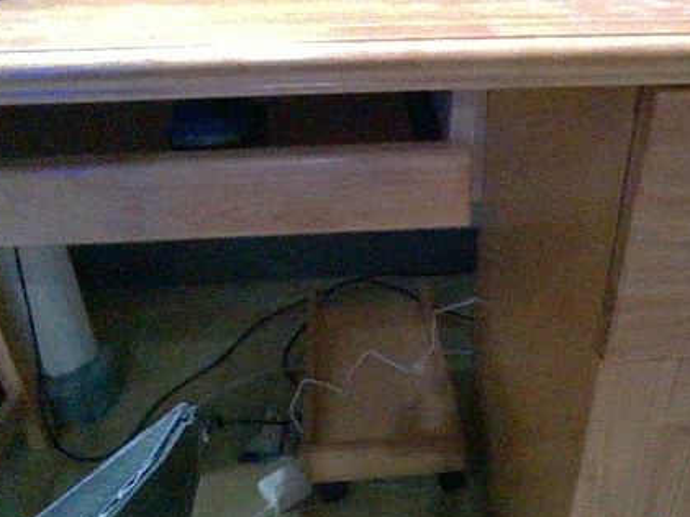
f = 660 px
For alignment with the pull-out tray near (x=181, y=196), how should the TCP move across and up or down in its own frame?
5.3 inches to the left / 2.7 inches down
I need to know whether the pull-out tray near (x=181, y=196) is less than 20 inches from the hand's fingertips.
Yep
